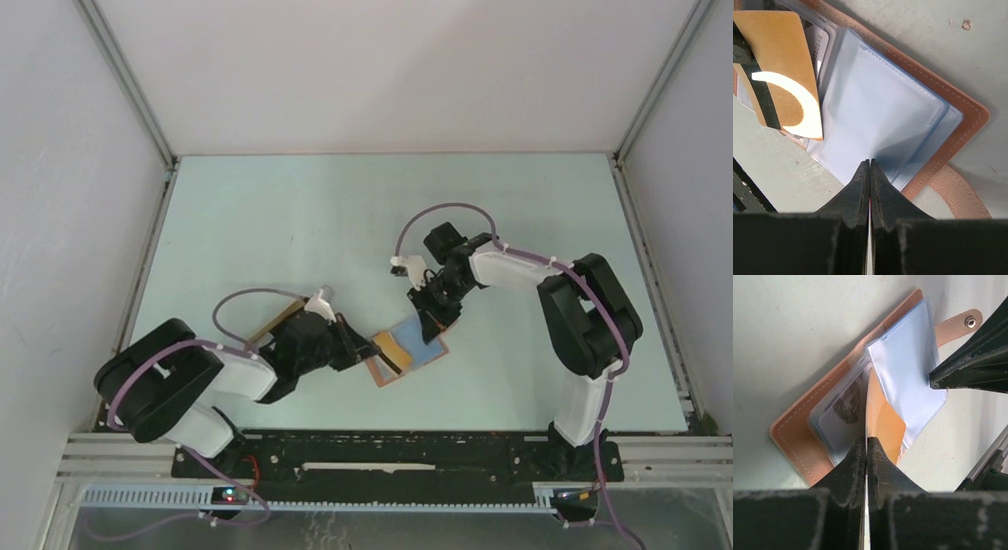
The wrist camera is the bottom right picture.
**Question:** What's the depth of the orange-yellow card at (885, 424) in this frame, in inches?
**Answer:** 6.9

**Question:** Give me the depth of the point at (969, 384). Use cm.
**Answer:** 20.9

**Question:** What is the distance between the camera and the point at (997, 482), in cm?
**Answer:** 43.8

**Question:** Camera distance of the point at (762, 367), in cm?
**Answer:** 11.7

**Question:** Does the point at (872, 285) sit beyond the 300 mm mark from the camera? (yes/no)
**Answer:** No.

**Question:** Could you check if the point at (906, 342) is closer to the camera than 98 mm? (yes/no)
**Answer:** No.

